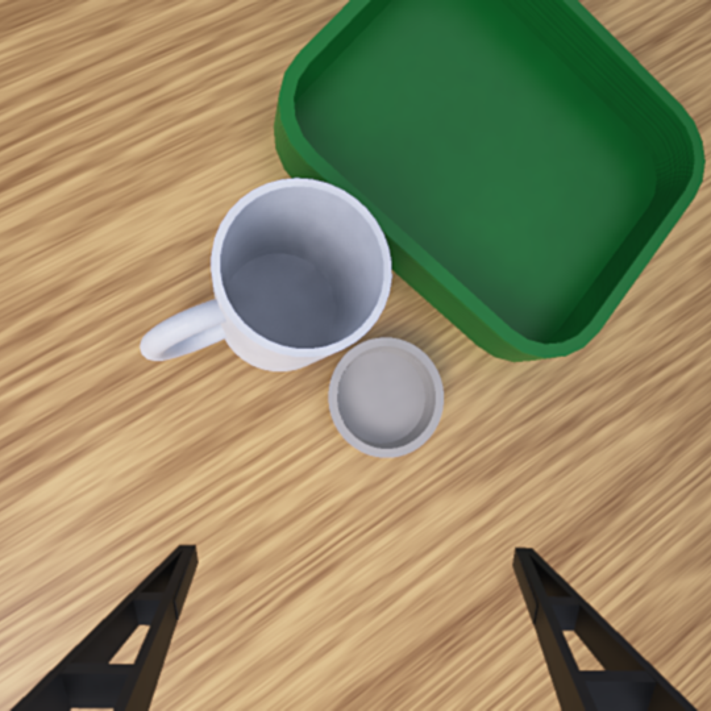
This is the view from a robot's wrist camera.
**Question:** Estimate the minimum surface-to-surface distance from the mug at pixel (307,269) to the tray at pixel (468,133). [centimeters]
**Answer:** 3 cm.

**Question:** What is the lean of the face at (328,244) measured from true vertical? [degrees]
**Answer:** 0 deg.

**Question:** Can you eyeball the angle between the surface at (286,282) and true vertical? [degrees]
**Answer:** 90 deg.

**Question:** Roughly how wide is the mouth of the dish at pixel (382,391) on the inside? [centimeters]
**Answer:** 6 cm.

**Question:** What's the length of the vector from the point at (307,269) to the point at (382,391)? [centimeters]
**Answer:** 8 cm.

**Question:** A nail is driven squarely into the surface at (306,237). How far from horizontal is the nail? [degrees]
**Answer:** 0 deg.

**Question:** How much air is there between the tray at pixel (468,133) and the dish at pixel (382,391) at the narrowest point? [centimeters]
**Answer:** 3 cm.

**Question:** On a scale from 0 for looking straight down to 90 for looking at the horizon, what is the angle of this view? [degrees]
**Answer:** 14 deg.

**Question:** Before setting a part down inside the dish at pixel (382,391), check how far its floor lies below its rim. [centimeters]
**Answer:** 1 cm.

